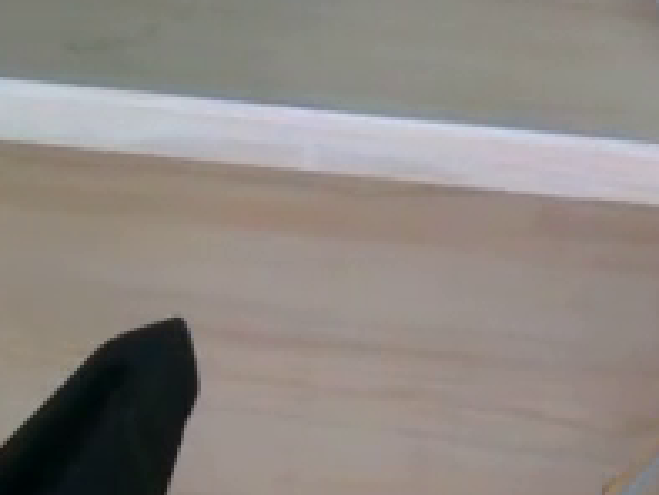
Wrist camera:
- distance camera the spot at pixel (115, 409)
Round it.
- Approx. 11 cm
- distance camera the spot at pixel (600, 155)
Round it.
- Approx. 27 cm
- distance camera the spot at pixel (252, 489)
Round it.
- Approx. 101 cm
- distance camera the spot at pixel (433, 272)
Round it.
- Approx. 85 cm
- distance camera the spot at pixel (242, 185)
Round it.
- Approx. 86 cm
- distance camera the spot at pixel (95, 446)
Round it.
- Approx. 11 cm
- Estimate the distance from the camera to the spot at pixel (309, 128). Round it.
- Approx. 29 cm
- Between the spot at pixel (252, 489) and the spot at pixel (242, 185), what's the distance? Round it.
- Approx. 30 cm
